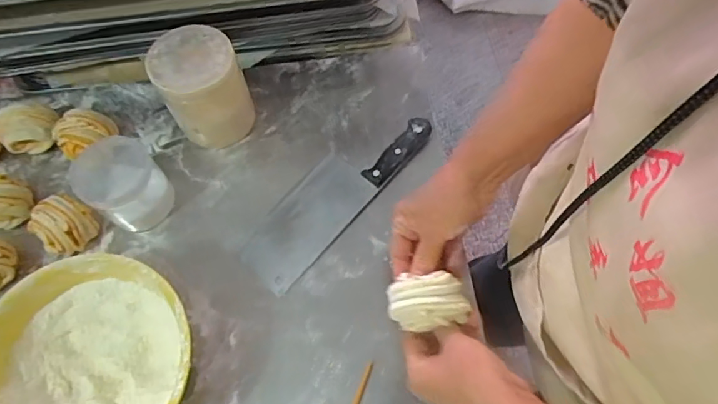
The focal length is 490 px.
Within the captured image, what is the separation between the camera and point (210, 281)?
56.6 centimetres

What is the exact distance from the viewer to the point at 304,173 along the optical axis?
2.030ft

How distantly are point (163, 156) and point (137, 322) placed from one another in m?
0.219

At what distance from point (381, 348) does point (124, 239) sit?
0.332 m

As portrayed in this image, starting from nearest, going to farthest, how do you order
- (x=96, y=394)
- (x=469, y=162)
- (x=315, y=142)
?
(x=469, y=162) → (x=96, y=394) → (x=315, y=142)

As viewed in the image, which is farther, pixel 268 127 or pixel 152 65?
pixel 268 127

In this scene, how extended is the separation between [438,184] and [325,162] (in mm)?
201

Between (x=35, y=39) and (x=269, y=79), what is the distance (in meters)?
0.295

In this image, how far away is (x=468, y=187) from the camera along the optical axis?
0.454 meters

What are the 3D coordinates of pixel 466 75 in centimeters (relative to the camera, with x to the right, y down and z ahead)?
(34.1, -40.1, 156.5)

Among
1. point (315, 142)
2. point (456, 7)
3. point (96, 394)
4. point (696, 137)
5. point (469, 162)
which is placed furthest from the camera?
point (456, 7)

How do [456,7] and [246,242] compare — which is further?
[456,7]

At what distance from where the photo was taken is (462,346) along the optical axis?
0.420 metres

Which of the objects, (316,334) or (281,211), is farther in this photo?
(281,211)

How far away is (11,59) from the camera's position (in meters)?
0.669

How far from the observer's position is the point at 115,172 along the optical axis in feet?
2.071

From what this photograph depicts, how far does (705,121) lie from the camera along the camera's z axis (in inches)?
7.46

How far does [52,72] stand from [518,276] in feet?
2.300

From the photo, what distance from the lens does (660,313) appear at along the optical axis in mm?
194

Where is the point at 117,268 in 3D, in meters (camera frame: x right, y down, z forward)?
(-0.241, 0.067, 0.493)

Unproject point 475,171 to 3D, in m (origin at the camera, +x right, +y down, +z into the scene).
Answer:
(0.106, -0.028, 0.449)

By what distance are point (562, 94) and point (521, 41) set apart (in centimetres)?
134.5

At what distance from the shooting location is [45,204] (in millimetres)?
558
